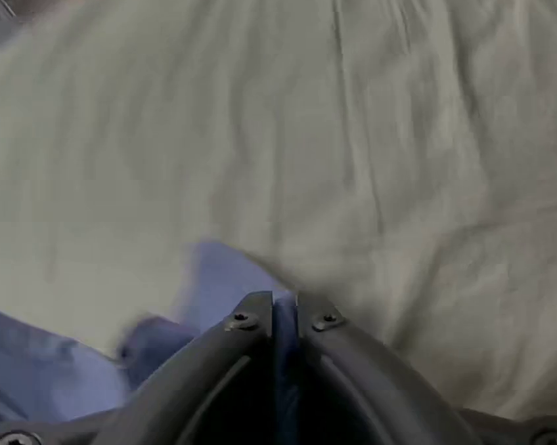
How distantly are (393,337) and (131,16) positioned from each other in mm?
638

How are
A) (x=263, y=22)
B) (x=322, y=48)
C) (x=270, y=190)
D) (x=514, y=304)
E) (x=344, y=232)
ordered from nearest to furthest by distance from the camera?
(x=514, y=304) < (x=344, y=232) < (x=270, y=190) < (x=322, y=48) < (x=263, y=22)

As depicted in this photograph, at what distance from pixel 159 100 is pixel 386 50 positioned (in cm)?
25.5

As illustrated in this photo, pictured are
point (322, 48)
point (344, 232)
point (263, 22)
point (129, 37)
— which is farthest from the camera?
point (129, 37)

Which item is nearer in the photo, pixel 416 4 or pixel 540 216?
pixel 540 216

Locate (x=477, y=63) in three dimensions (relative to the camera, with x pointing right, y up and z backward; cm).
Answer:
(16.2, 12.1, -25.3)

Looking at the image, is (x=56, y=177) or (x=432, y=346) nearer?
(x=432, y=346)

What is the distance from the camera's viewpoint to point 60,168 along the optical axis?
0.419m

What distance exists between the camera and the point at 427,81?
0.876 feet

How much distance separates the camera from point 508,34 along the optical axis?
9.86 inches

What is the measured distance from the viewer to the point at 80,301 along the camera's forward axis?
31.5cm

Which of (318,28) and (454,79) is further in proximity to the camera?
(318,28)

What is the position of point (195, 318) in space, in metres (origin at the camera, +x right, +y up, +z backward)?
(-0.055, -0.066, -0.246)

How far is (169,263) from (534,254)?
0.260 metres

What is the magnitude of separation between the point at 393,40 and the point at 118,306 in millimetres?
337

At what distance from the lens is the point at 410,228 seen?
0.231 m

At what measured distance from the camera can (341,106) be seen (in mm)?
291

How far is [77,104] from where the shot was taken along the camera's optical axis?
0.476m

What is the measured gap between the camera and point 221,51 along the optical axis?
390 millimetres

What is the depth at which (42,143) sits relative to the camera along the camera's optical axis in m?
0.473

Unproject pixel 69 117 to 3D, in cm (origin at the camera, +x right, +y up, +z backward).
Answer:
(-30.5, 13.9, -47.1)

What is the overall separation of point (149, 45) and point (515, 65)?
46.1 cm

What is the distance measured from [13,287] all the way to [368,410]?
17.14 inches
